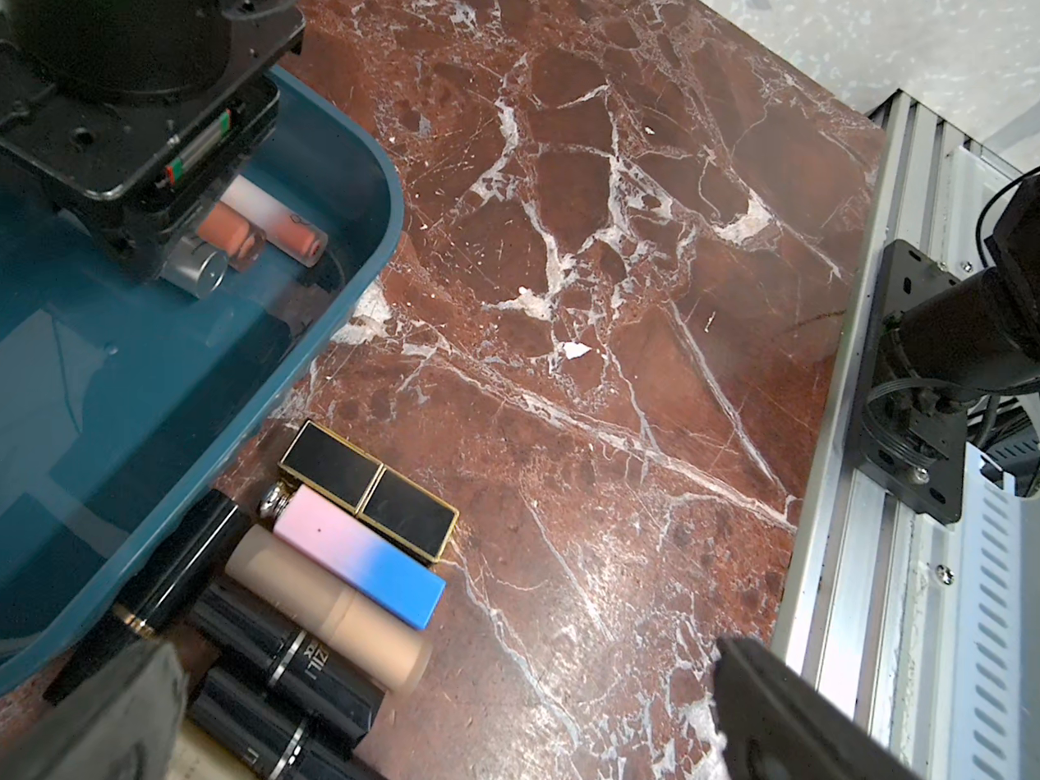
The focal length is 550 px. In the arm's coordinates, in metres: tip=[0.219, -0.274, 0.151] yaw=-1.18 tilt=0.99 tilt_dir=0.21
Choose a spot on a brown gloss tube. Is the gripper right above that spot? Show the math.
Brown gloss tube: at (317, 600)
Going straight down, the gripper lands at: (353, 673)
Offset right in the picture ≈ -0.016 m
Offset up in the picture ≈ 0.023 m
Picture right, in the arm's axes = (cos(yaw), sin(yaw)) = (cos(-1.18), sin(-1.18)) = (0.381, -0.925)
Picture up, in the arm's axes = (-sin(yaw), cos(yaw)) = (0.925, 0.381)
Move = offset right * picture right + offset up * picture up = -0.016 * (0.381, -0.925) + 0.023 * (0.925, 0.381) = (0.015, 0.024) m
New position = tip + move = (0.219, -0.274) + (0.015, 0.024) = (0.234, -0.250) m
Distance to move = sqrt(0.015^2 + 0.024^2) = 0.028 m
Lined up (within 0.02 m)? 0.028 >= 0.02, so no
